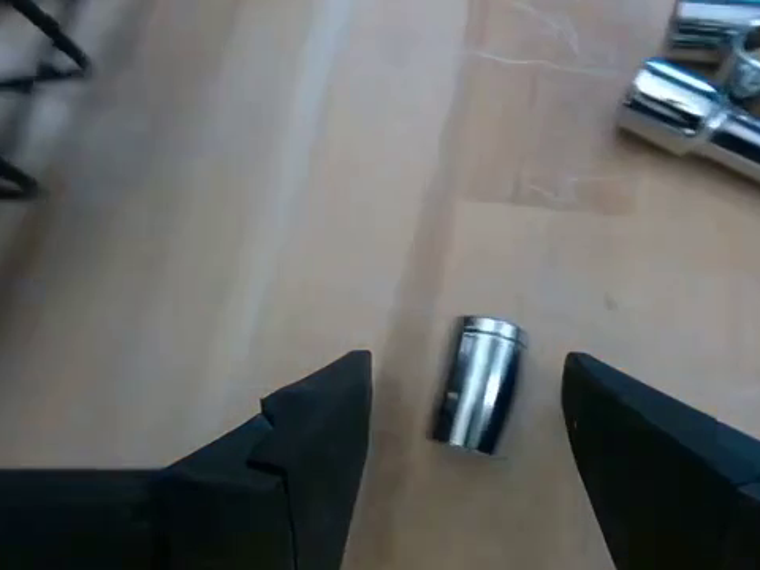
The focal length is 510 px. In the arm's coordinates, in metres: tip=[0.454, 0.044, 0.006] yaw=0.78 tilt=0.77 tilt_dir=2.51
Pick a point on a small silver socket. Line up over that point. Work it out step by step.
Small silver socket: pixel (478, 385)
Where the gripper would land: (452, 379)
Error right in the image: about 0.006 m
Error up in the image: about -0.002 m
Image right, in the arm's axes = (cos(yaw), sin(yaw)) = (cos(0.78), sin(0.78)) = (0.711, 0.703)
Image up, in the arm's axes = (-sin(yaw), cos(yaw)) = (-0.703, 0.711)
Move = error right * image right + error up * image up = 0.006 * (0.711, 0.703) + (-0.002) * (-0.703, 0.711) = (0.006, 0.003) m
Target = tip + move = (0.454, 0.044) + (0.006, 0.003) = (0.460, 0.047) m
Distance to move = sqrt(0.006^2 + 0.003^2) = 0.007 m
Lined up to begin with (within 0.02 m)? 0.007 < 0.02, so yes
